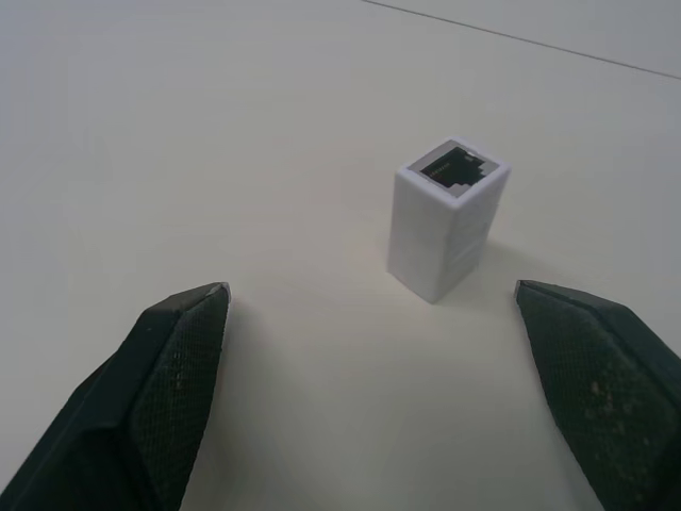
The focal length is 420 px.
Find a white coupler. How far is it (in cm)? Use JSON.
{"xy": [448, 217], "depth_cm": 8.7}
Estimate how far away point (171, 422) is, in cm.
6.5
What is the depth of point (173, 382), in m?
0.067
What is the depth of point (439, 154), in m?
0.096
